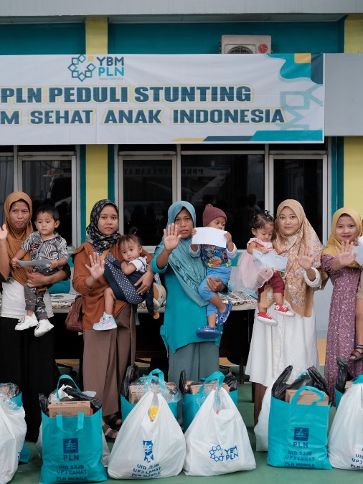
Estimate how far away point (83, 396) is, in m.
4.025
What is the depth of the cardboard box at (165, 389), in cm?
420.3
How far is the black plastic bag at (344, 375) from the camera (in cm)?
442.6
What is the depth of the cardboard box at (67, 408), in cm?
394.5
